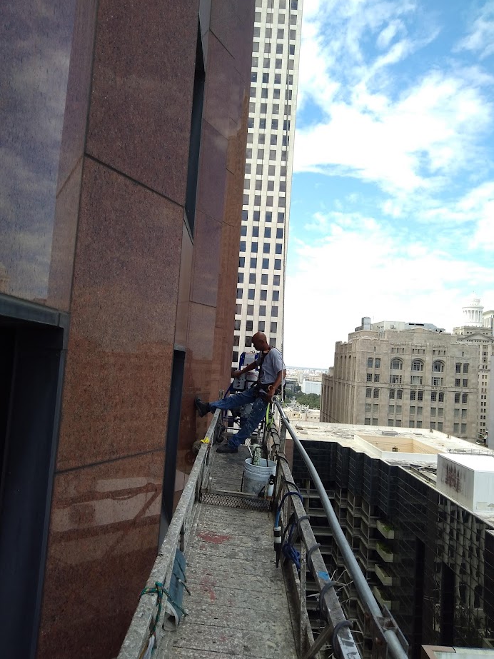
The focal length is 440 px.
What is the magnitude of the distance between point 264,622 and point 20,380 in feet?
8.27

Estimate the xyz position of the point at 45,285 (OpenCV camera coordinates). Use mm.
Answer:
(-1170, -257, 2533)

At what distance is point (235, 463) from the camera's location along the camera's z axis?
748 cm

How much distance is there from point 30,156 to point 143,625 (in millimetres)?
2276

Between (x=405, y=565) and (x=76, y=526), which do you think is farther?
(x=405, y=565)

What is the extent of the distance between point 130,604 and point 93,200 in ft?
10.5

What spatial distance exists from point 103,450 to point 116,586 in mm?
1077

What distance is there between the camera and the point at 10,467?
8.85 ft

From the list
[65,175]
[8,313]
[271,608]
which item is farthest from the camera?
[271,608]

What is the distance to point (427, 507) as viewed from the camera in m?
27.3

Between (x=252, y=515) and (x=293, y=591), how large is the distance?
1.65m

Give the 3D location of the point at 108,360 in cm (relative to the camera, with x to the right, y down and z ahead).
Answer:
(-105, 24, 331)

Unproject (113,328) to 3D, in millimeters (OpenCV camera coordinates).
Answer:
(-1028, -11, 3353)

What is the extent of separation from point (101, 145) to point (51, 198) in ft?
3.12

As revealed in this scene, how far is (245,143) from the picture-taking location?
35.6 ft

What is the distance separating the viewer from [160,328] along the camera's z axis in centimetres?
398

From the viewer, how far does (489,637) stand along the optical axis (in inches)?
791

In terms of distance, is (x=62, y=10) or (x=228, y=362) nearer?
(x=62, y=10)

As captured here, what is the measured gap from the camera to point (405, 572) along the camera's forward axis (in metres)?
30.3

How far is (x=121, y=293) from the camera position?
11.3 ft

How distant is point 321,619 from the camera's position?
2.64 m

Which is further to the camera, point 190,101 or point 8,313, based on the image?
point 190,101

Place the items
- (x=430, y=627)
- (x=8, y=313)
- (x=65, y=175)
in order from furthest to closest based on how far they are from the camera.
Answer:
(x=430, y=627) → (x=65, y=175) → (x=8, y=313)
